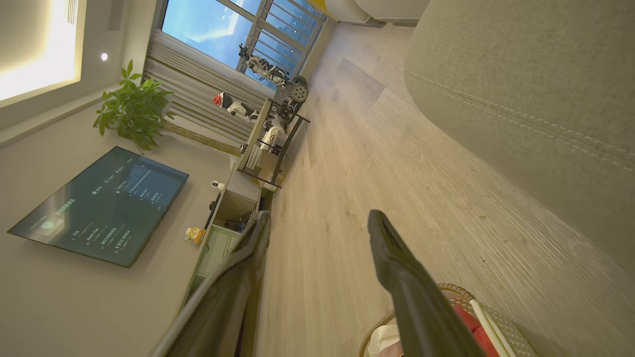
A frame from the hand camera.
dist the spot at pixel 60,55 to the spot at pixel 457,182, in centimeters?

My estimate is 384.1 cm.

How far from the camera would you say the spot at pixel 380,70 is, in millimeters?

Its depth is about 1387 mm.

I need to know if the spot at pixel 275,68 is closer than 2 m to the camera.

no

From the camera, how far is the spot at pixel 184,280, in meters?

The depth is 1.855 m.

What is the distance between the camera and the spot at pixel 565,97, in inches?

Close to 6.5 in.

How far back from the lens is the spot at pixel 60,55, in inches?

98.7 in, roughly.

